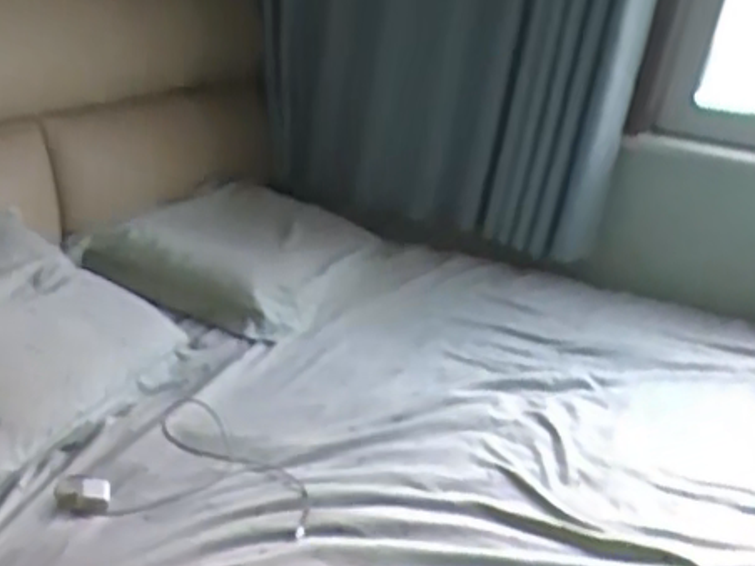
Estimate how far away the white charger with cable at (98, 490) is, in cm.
144.8
